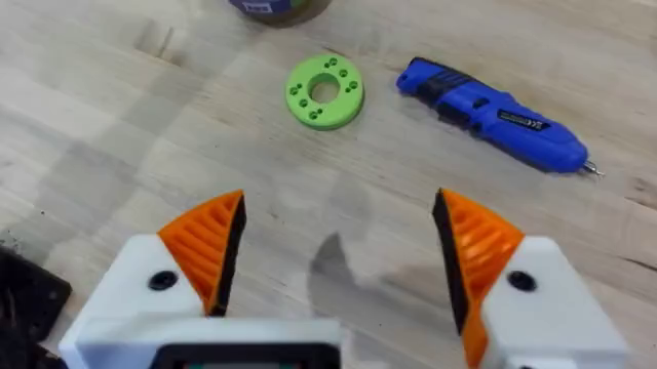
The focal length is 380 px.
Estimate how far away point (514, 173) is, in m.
0.408
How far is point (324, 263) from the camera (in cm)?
40.9
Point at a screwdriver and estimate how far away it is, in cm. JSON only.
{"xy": [496, 113], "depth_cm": 37.9}
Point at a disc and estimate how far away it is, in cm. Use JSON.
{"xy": [323, 91], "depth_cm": 44.8}
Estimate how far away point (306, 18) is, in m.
0.474
